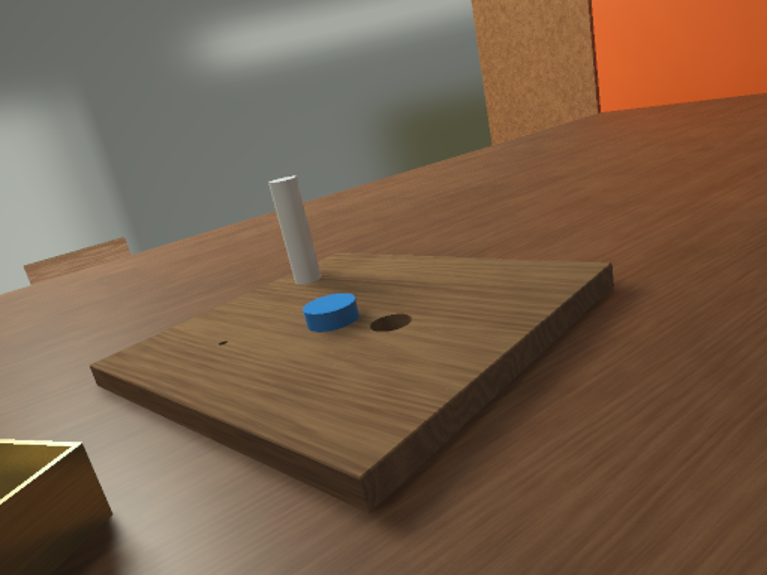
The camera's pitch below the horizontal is 18 degrees.
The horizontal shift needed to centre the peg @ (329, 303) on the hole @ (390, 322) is 3 centimetres.
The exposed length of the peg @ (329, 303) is 1 centimetre.
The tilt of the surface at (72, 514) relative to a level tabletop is 90 degrees.
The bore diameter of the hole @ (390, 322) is 2 centimetres.
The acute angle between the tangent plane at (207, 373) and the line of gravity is 90 degrees.
